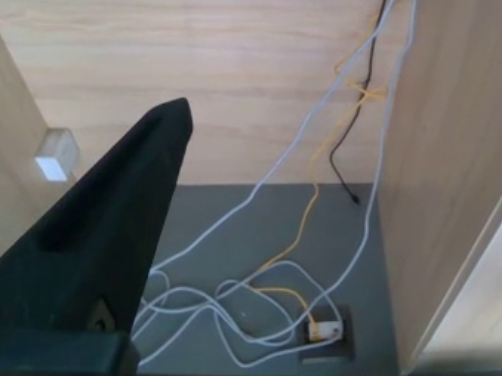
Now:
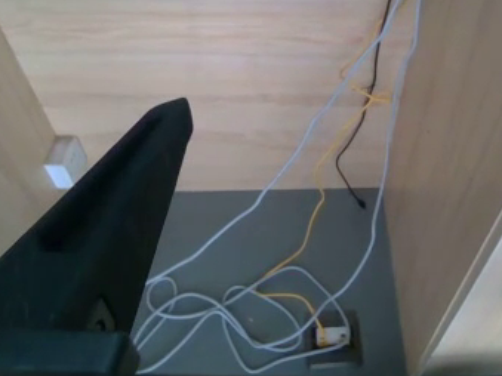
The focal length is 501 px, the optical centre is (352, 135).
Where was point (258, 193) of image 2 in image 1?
[252, 187]
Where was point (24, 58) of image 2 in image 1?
[16, 49]
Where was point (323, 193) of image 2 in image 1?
[317, 187]
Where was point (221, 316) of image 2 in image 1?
[213, 310]
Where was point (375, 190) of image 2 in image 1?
[369, 185]
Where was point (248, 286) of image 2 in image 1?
[240, 280]
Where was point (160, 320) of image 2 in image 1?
[152, 314]
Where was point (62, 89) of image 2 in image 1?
[55, 81]
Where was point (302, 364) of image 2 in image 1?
[295, 359]
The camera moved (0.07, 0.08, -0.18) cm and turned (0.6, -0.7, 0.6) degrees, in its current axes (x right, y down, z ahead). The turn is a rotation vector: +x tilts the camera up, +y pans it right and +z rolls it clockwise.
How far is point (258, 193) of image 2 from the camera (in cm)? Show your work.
Match in image 1: (252, 187)
Lens distortion: small
With the camera's turn undone = (252, 187) rotated by (-0.6, 0.7, -0.6) degrees = (259, 193)
Parallax in x = 259 - 258 = 1 px, too small to triangulate
Depth by eye ~ 125.1 cm
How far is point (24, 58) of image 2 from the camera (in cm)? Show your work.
Match in image 1: (16, 49)
Lens distortion: small
With the camera's turn undone = (16, 49) rotated by (-0.6, 0.7, -0.6) degrees = (25, 59)
Parallax in x = 25 - 24 = 1 px, too small to triangulate
Depth by eye ~ 93.6 cm
